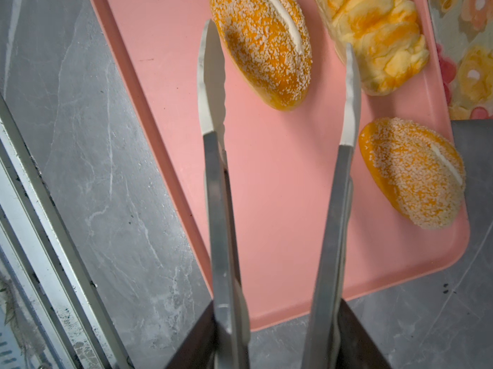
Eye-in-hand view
If the camera panned left, would the pink tray at pixel (151, 9)'s distance from the centre of the view grow?

no

From the camera's view, which way would the pastry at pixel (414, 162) have to be slid to move it toward the gripper, left or right?

left

In the camera image, which side of the pastry, right or left, is the one nearer the gripper?

left

